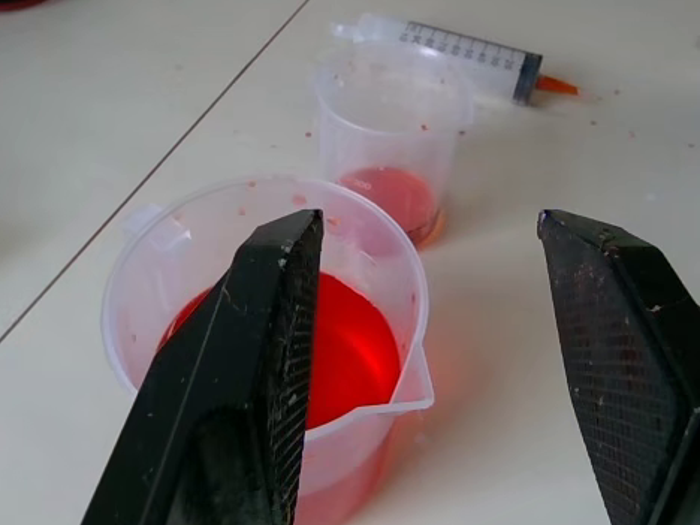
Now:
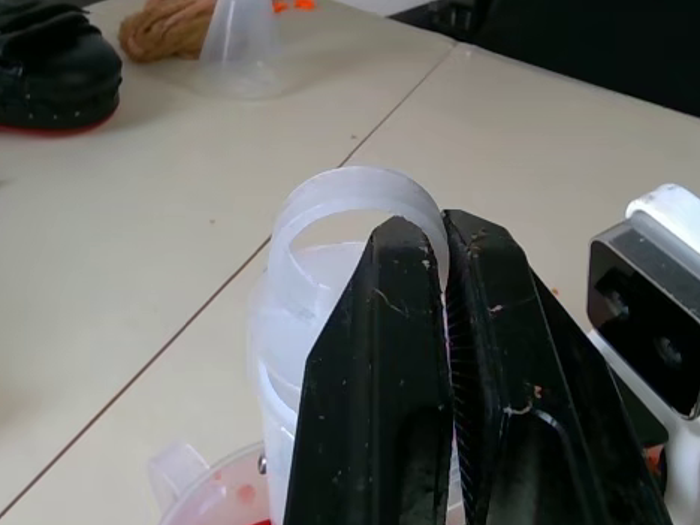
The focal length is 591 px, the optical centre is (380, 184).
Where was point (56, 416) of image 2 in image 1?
[51, 242]
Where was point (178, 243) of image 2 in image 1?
[148, 89]
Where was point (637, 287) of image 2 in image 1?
moved
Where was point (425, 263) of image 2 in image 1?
on the gripper
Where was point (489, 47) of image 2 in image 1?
out of view
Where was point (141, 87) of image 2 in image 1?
out of view
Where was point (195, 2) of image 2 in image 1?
out of view
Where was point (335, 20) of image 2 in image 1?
out of view
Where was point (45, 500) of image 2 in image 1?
[53, 306]
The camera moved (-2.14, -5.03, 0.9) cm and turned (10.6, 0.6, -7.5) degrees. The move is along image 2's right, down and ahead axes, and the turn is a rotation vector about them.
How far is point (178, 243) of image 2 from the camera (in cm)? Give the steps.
In image 1: (148, 89)
Lens distortion: small
Corrected for the turn = (148, 89) rotated by (-10.6, -0.6, 7.5) degrees = (152, 169)
Shift in y = 169 − 243 = -74 px
Pixels from centre = 169 − 184 = -15 px
Depth = (focal length × move down − pixels from centre × move ahead) ÷ shift = (591 × (-5.03) − (-15) × 0.9) ÷ (-74) = (-2972.73 − (-13.5)) ÷ (-74) = -2959.23 ÷ (-74) = 40.0 cm
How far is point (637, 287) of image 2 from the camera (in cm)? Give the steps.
In image 1: it moved, so can't triangulate
Estimated depth ≈ 14.3 cm
